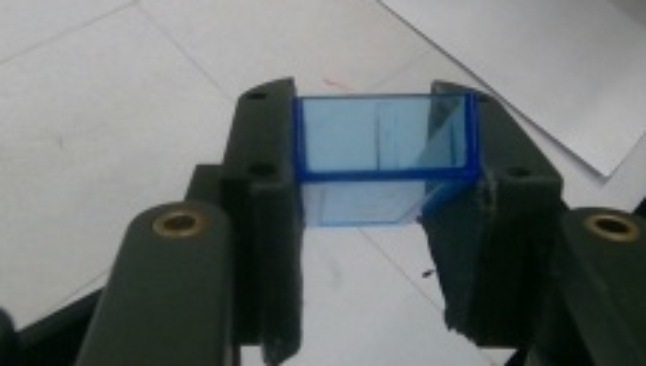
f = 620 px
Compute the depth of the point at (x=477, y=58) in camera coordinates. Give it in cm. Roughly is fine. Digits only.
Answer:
28
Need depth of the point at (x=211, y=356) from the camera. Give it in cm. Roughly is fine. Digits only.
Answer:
6
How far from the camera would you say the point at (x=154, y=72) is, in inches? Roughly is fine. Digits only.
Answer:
9
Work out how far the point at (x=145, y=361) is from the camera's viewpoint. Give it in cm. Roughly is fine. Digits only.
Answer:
6
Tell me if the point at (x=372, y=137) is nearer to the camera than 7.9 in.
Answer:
yes
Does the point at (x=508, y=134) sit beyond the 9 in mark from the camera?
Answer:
no
